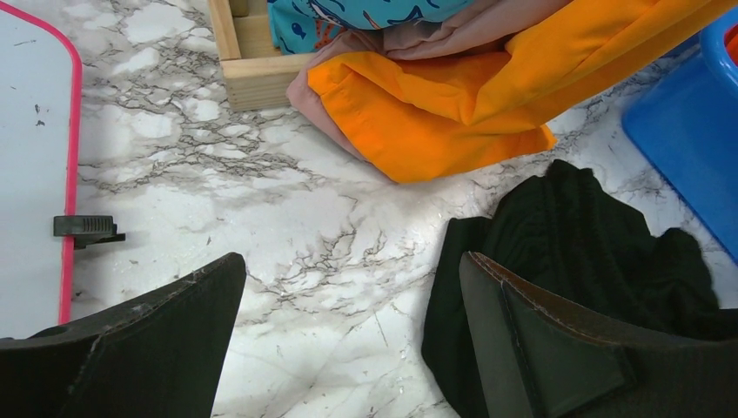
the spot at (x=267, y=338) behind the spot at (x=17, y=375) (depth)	0.240 metres
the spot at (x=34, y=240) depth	0.230 metres
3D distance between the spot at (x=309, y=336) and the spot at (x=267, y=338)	0.032 metres
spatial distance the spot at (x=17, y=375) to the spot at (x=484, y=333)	0.110 metres
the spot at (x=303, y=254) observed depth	0.316 metres
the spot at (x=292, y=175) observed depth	0.332 metres
